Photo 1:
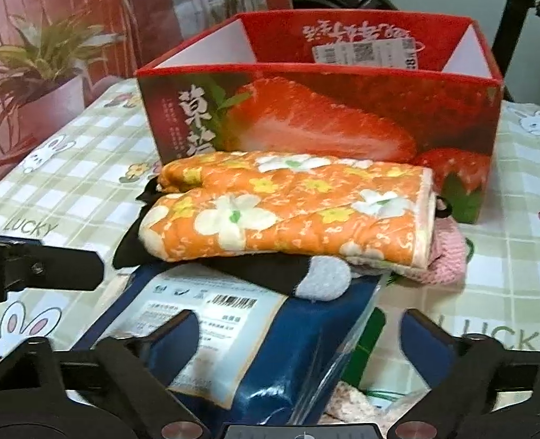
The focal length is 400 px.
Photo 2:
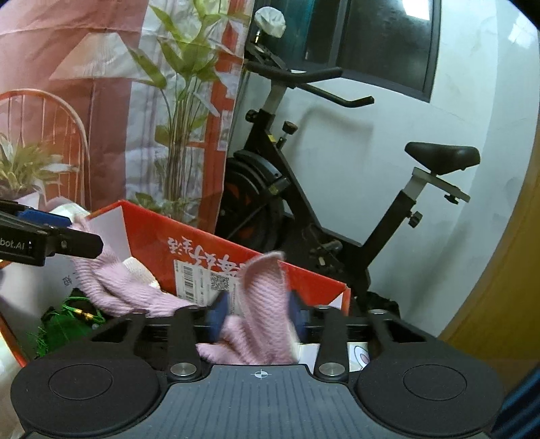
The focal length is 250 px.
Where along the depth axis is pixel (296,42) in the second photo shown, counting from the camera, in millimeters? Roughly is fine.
1135 millimeters
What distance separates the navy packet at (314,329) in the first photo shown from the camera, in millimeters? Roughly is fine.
175 millimeters
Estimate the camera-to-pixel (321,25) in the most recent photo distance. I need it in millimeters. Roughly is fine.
992 millimeters
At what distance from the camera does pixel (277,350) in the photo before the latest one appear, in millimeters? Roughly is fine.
169 millimeters
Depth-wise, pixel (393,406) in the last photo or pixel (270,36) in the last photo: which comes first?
pixel (393,406) in the last photo
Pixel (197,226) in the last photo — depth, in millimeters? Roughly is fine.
947 millimeters
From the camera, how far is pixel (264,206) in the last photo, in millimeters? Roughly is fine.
977 millimeters
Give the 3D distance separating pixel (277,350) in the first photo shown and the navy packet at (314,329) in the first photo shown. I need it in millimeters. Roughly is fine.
20 millimeters
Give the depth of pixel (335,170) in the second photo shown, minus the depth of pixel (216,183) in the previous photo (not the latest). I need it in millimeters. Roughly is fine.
816 millimeters
